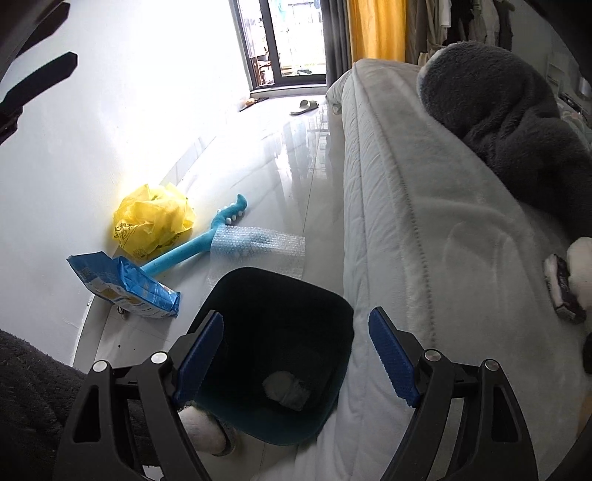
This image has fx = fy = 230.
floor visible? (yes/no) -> yes
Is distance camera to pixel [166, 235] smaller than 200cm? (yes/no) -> yes
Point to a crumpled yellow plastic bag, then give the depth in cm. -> [152, 222], 68.8cm
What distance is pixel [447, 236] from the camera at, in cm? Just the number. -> 14.8
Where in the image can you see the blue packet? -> [125, 285]
